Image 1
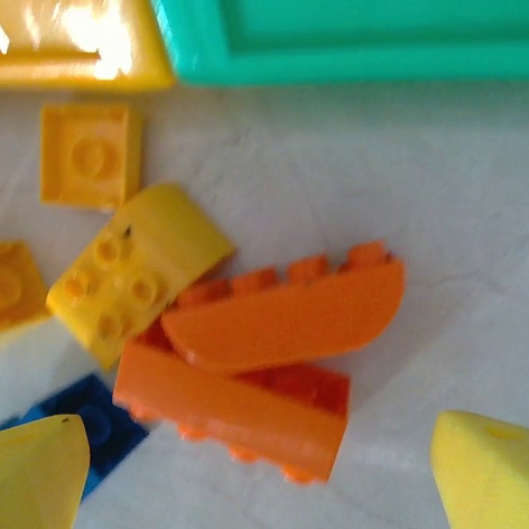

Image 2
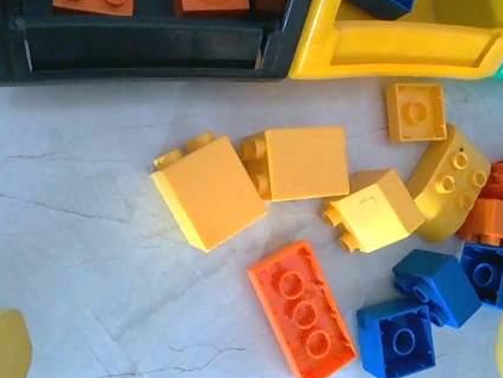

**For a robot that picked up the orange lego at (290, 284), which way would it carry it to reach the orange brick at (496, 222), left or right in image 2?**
right

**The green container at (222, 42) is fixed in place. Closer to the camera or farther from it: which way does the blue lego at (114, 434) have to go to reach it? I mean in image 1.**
closer

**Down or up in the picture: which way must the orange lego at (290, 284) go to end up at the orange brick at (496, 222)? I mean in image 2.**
up

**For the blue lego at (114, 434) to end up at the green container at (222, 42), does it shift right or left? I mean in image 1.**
right

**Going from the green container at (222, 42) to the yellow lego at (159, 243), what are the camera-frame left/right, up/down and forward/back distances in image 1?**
2.1 cm to the left; 4.3 cm down; 3.3 cm forward

